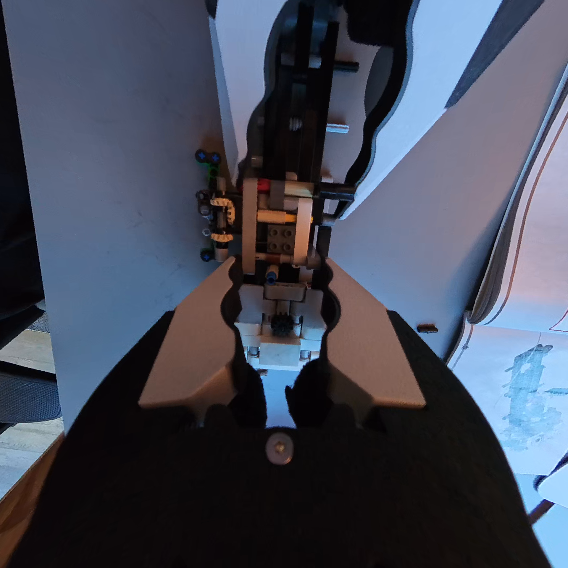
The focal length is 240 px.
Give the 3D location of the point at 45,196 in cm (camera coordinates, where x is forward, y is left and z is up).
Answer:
(17.5, 17.4, 6.4)

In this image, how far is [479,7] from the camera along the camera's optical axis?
0.232 feet

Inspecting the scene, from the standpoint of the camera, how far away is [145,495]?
0.04 meters

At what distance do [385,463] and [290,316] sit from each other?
91mm

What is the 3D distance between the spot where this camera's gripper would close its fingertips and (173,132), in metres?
0.11

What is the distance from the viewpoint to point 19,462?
135.5cm

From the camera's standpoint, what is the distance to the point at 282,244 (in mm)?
139

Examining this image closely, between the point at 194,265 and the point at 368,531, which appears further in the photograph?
the point at 194,265

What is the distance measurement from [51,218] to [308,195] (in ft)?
0.64

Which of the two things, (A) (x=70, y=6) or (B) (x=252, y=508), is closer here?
(B) (x=252, y=508)

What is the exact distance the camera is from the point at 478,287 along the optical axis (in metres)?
0.20

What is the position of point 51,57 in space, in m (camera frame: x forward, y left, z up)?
(0.146, 0.143, 0.139)

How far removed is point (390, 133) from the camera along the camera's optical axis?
9.8 centimetres

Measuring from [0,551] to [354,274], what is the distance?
0.78m

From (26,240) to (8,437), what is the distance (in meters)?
1.83

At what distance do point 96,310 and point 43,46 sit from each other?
179 mm

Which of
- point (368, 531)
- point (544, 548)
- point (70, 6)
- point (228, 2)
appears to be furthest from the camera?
point (544, 548)

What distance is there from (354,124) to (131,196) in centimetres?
16.6

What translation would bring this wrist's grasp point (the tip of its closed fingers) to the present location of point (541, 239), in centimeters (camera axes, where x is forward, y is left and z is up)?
(2.2, -18.9, 1.8)

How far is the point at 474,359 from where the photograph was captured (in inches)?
8.61

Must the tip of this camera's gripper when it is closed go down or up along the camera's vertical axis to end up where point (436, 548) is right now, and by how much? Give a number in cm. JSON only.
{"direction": "down", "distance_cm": 5.7}

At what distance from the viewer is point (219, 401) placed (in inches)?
2.70

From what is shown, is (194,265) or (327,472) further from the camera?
(194,265)

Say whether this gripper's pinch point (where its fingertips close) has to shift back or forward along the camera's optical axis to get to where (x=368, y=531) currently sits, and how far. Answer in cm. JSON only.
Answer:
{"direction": "back", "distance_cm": 11.3}

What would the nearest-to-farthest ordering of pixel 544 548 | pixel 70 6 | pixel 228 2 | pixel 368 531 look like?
1. pixel 368 531
2. pixel 228 2
3. pixel 70 6
4. pixel 544 548

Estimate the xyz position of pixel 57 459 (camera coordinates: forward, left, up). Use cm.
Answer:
(5.1, 4.9, -3.8)

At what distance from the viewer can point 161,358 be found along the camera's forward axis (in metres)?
0.07
